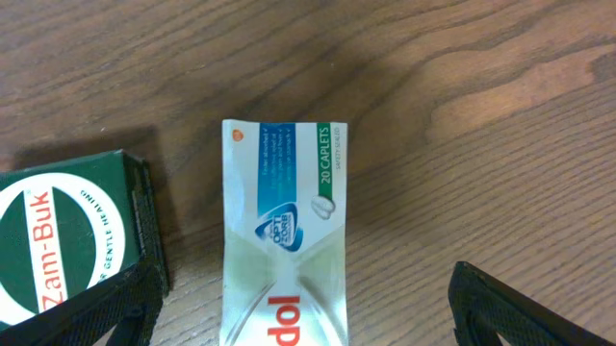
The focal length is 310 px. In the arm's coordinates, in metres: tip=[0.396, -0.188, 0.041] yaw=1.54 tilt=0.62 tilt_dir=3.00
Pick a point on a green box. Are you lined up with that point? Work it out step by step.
Green box: at (66, 239)
Going straight down, the gripper lands at: (300, 276)
Offset right in the image: about -0.086 m
Offset up in the image: about 0.013 m
Image right, in the arm's axes = (cos(yaw), sin(yaw)) = (cos(1.54), sin(1.54)) = (0.031, 1.000)
Image up, in the arm's axes = (-sin(yaw), cos(yaw)) = (-1.000, 0.031)
Move = offset right * image right + offset up * image up = -0.086 * (0.031, 1.000) + 0.013 * (-1.000, 0.031) = (-0.016, -0.086) m
Goal = tip + move = (0.396, -0.188) + (-0.016, -0.086) = (0.380, -0.274) m
Distance to move = sqrt((-0.016)^2 + (-0.086)^2) = 0.087 m
Lined up (within 0.02 m)? 0.087 >= 0.02, so no
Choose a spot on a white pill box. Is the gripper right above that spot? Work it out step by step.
White pill box: at (284, 211)
Going straight down, the gripper lands at: (300, 276)
Offset right in the image: about -0.006 m
Offset up in the image: about 0.024 m
Image right, in the arm's axes = (cos(yaw), sin(yaw)) = (cos(1.54), sin(1.54)) = (0.031, 1.000)
Image up, in the arm's axes = (-sin(yaw), cos(yaw)) = (-1.000, 0.031)
Move = offset right * image right + offset up * image up = -0.006 * (0.031, 1.000) + 0.024 * (-1.000, 0.031) = (-0.024, -0.005) m
Goal = tip + move = (0.396, -0.188) + (-0.024, -0.005) = (0.372, -0.193) m
Distance to move = sqrt((-0.024)^2 + (-0.005)^2) = 0.025 m
Lined up (within 0.02 m)? 0.025 >= 0.02, so no
